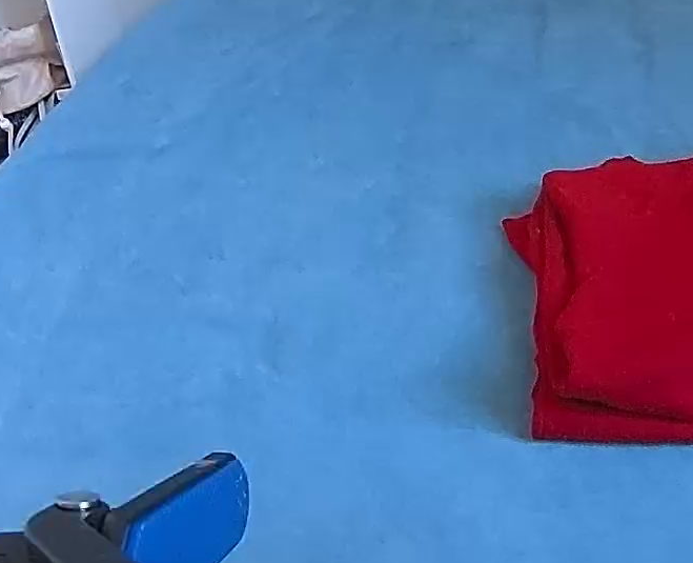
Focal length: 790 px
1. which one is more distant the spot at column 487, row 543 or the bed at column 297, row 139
The bed at column 297, row 139
